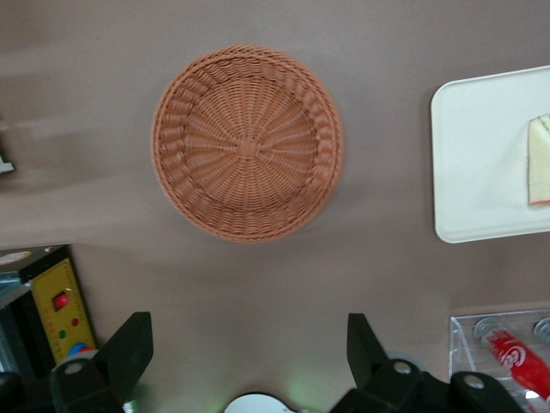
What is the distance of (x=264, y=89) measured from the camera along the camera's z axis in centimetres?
51.9

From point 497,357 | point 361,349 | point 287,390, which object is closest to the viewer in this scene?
point 361,349

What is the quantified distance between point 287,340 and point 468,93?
53.6 cm

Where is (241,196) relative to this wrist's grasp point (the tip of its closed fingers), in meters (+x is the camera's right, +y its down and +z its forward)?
(-0.048, -0.077, 0.404)

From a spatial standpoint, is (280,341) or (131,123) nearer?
(131,123)

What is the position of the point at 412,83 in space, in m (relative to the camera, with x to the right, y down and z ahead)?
(0.211, -0.200, 0.518)

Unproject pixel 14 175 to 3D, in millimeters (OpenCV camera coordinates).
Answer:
(-469, -62, 590)

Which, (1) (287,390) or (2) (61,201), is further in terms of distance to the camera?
(1) (287,390)

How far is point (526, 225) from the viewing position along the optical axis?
0.568 metres

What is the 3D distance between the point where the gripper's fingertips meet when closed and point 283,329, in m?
0.514

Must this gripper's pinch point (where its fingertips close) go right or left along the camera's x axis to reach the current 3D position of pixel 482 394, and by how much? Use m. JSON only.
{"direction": "right", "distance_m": 0.068}

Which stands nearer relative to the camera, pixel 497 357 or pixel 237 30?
pixel 237 30

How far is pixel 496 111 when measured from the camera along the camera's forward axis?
522mm

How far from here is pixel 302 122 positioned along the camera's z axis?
529 mm

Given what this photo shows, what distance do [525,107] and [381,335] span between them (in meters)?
0.460

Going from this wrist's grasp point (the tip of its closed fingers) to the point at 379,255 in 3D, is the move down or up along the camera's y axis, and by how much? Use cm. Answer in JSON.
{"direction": "down", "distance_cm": 2.8}

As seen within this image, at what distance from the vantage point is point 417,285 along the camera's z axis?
60.8cm

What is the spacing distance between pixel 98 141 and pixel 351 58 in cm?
43.9

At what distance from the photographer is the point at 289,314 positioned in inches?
25.08

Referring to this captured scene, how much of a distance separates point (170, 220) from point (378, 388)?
0.551 meters

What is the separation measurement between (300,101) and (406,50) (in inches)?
7.06

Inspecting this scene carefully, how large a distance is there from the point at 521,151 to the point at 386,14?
308 millimetres

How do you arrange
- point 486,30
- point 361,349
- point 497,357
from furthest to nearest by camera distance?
point 497,357 → point 486,30 → point 361,349

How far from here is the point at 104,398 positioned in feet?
0.279

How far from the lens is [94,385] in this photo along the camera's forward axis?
0.097m

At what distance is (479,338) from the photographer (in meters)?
0.622

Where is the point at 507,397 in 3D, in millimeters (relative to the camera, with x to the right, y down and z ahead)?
(63, 51, 91)
